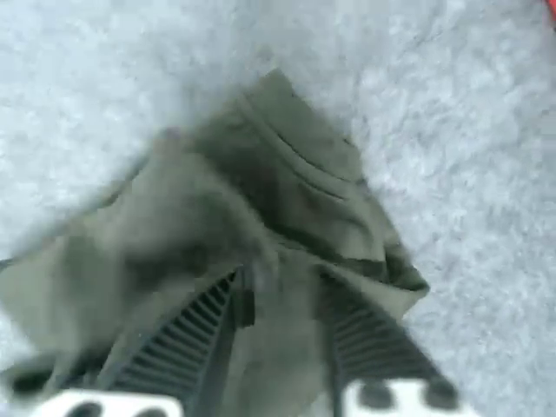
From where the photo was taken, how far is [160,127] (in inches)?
7.67

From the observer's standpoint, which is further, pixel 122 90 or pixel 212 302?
pixel 122 90

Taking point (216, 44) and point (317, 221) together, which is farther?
point (216, 44)

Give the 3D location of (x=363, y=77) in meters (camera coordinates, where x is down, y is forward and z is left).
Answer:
(-0.064, 0.191, -0.042)

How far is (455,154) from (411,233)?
4.4 centimetres

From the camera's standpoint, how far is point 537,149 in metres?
0.19

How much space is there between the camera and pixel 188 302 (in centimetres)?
10.9

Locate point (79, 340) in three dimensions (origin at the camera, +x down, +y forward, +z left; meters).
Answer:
(0.057, 0.171, 0.086)

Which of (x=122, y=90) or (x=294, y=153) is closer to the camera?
(x=294, y=153)

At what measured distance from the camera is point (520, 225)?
0.626ft

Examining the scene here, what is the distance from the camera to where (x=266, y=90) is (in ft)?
0.56

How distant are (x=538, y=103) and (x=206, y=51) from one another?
0.16 meters

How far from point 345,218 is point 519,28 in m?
0.13

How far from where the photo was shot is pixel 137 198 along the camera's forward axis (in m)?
0.17

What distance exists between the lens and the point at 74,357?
0.17m

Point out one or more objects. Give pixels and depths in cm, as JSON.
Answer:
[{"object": "olive shirt", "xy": [287, 192], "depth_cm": 17.1}]

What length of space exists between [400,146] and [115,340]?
0.519 feet

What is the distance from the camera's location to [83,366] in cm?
17.2
